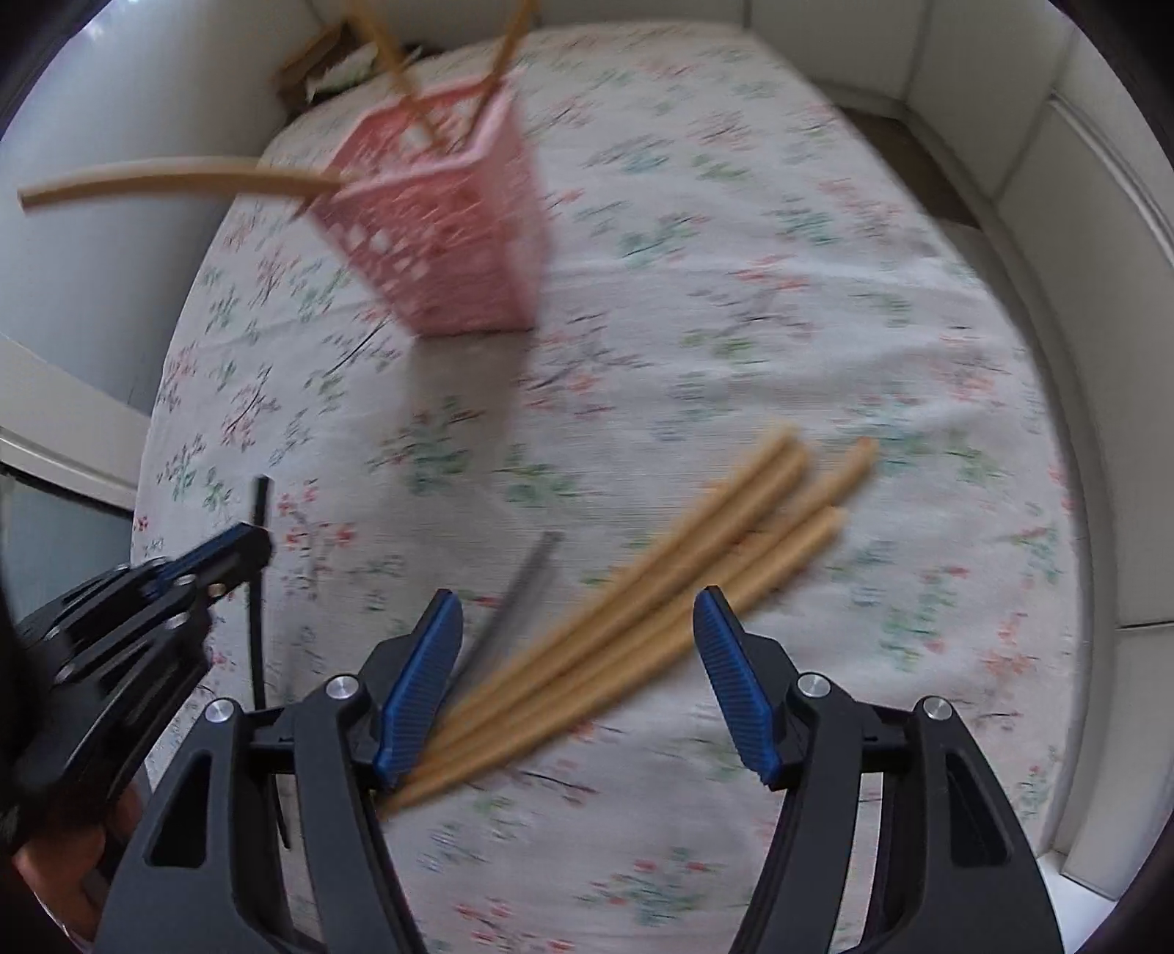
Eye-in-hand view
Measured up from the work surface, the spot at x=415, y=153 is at 72 millimetres.
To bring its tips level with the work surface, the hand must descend 32 millimetres.
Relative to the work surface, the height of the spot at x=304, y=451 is 0 millimetres.
